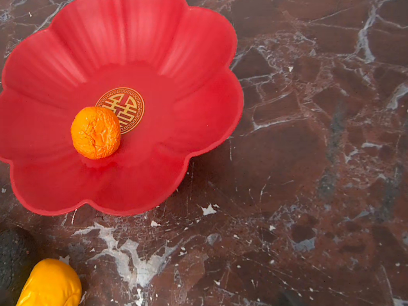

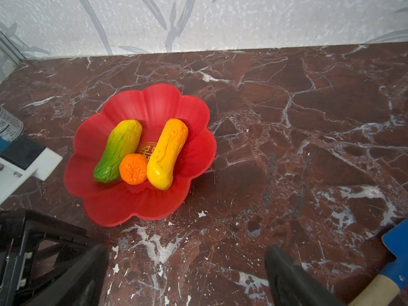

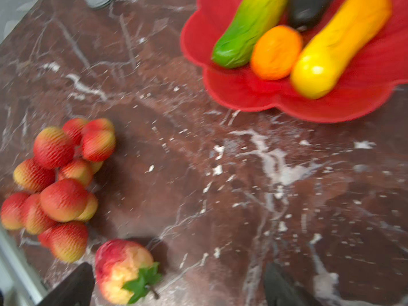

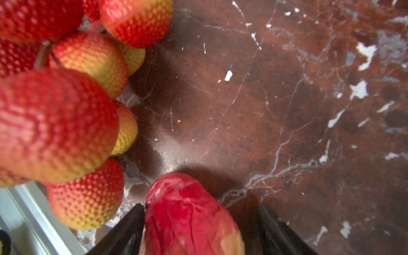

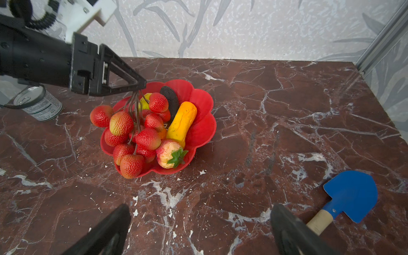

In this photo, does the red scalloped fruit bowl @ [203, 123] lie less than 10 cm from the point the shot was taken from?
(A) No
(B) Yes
A
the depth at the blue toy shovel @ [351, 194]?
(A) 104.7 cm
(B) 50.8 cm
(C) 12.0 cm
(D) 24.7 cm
D
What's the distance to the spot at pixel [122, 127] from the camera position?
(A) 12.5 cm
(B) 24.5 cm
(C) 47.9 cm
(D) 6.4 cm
B
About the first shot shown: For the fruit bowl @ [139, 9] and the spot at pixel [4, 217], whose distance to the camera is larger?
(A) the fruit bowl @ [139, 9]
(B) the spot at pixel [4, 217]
A
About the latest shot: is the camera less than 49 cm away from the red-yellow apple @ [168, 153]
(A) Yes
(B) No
A
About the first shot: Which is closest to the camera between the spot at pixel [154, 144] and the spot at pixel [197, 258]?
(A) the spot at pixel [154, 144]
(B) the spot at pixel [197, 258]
B
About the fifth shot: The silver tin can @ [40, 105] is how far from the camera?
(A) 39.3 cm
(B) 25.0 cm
A
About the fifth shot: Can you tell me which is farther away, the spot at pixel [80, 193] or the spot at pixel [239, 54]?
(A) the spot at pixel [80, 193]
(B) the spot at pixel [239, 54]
B
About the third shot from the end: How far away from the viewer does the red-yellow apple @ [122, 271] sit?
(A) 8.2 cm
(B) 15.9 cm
B
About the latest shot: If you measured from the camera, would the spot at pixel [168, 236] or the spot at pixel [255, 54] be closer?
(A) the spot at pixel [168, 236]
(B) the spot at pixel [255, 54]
A
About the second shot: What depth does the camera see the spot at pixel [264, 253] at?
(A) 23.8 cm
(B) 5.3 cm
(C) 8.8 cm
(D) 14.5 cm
A
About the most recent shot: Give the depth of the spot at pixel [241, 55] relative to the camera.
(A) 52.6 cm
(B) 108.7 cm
A
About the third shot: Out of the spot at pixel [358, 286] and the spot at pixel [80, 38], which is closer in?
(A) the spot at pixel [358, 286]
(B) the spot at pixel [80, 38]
A
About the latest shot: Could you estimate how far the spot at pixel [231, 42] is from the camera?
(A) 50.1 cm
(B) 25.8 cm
A
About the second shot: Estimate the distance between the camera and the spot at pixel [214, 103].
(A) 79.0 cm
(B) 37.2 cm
B
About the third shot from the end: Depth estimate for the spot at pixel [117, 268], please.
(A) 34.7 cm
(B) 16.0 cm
B
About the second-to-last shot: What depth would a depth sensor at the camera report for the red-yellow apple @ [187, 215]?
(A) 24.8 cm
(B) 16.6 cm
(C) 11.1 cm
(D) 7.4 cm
D
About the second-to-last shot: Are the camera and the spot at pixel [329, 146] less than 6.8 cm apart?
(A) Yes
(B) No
B
